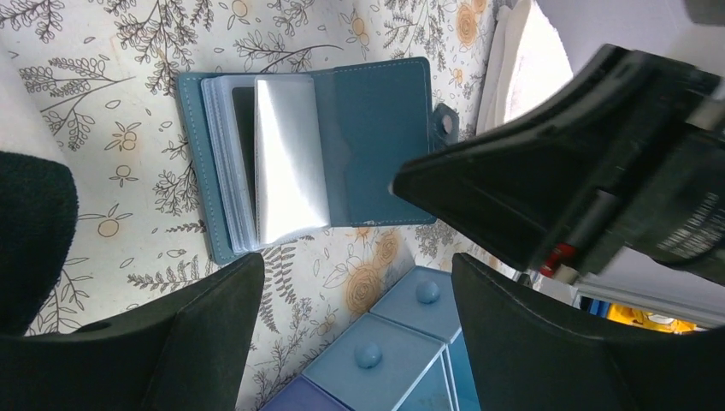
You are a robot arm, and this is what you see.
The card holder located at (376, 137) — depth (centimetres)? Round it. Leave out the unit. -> 22
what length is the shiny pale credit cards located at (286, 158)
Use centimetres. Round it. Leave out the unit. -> 9
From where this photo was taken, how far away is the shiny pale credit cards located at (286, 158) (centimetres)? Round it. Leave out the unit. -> 21
